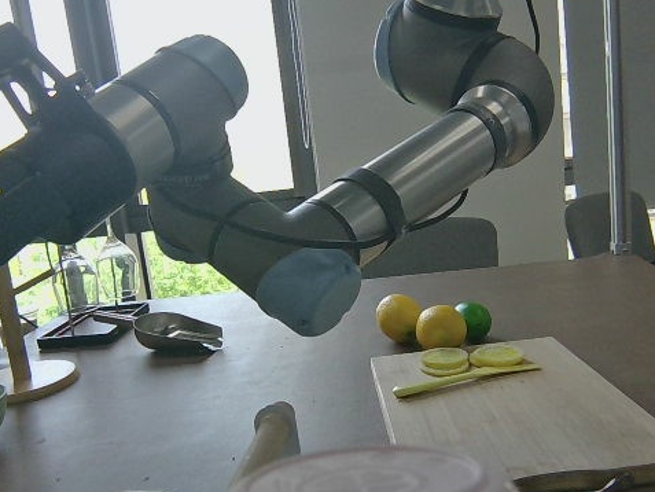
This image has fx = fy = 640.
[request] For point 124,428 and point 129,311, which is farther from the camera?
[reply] Point 129,311.
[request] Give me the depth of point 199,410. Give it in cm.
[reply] 75.6 centimetres.
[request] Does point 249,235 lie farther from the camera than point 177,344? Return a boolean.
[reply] False
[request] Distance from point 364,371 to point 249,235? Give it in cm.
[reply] 40.9 centimetres.
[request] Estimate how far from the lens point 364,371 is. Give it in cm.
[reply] 81.6 centimetres.
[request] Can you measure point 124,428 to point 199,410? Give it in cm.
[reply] 8.7 centimetres.
